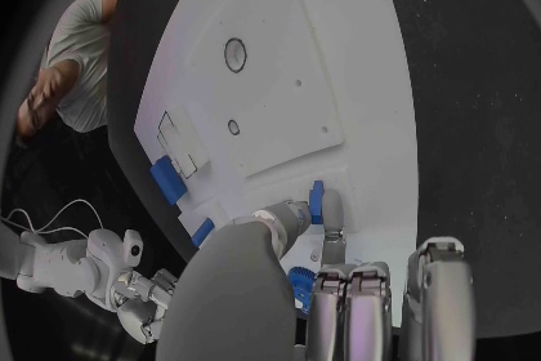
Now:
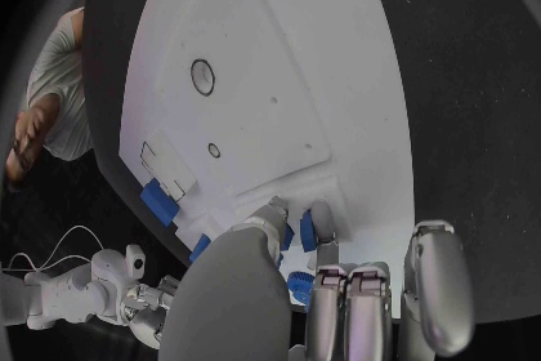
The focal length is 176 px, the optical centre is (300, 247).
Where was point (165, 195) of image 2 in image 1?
[175, 172]
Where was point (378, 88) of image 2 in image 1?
[389, 84]
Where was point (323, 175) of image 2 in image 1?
[335, 162]
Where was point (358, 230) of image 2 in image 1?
[363, 222]
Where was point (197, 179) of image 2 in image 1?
[210, 159]
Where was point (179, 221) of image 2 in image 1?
[184, 204]
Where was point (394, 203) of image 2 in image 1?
[399, 195]
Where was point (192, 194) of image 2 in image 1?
[203, 173]
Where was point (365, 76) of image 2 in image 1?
[379, 73]
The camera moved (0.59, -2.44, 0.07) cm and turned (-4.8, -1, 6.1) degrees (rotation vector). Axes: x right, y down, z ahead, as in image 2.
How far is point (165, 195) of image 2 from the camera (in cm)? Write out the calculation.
Same point in image 1: (175, 172)
Lens distortion: too large to triangulate
Depth by eye ≈ 20.5 cm
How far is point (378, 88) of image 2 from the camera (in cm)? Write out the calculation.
Same point in image 1: (389, 84)
Lens distortion: too large to triangulate
Depth by eye ≈ 7.1 cm
